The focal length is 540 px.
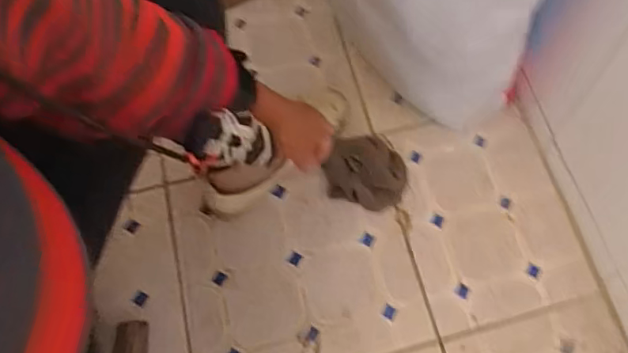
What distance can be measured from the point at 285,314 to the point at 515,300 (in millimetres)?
299

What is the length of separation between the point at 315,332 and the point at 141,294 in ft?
0.773

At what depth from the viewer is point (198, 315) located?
717 millimetres

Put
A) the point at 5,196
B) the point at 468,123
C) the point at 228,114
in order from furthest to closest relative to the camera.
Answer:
the point at 468,123 > the point at 228,114 > the point at 5,196

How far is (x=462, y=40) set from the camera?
59.6cm

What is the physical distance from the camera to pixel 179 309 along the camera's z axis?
72.4 centimetres

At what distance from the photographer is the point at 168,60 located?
0.395 m

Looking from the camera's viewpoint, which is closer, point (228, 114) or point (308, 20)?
point (228, 114)

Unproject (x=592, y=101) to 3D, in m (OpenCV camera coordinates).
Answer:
(0.352, -0.094, 0.652)

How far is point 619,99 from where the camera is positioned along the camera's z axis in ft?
2.010

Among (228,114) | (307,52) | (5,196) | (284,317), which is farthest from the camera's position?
(307,52)

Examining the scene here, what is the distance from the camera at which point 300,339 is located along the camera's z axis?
2.262 feet

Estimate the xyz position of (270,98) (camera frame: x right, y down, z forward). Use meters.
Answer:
(-0.038, -0.071, 0.499)

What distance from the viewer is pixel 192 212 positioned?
2.535ft

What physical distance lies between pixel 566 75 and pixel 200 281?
556 millimetres

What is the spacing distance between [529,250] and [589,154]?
0.495ft

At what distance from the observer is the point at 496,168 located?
778 millimetres

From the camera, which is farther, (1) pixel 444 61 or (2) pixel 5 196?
(1) pixel 444 61

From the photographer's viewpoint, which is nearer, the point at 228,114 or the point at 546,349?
the point at 228,114

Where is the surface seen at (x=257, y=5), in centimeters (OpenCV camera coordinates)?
(-9.4, -29.2, 93.3)

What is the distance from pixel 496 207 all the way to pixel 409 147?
154 millimetres

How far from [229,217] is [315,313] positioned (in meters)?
0.181

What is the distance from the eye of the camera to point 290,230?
0.751 metres
